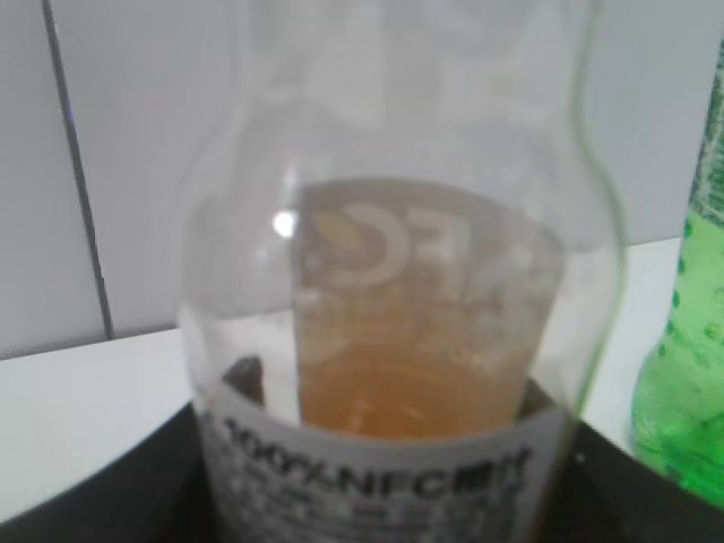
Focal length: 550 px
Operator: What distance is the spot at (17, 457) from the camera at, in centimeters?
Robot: 18.3 centimeters
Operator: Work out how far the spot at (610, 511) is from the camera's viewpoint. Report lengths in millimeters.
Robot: 68 millimeters
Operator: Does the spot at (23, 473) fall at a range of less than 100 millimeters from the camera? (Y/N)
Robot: N
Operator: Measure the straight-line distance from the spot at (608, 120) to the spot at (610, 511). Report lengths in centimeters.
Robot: 30.5 centimeters
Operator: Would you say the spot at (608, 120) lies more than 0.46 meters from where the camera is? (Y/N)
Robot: N
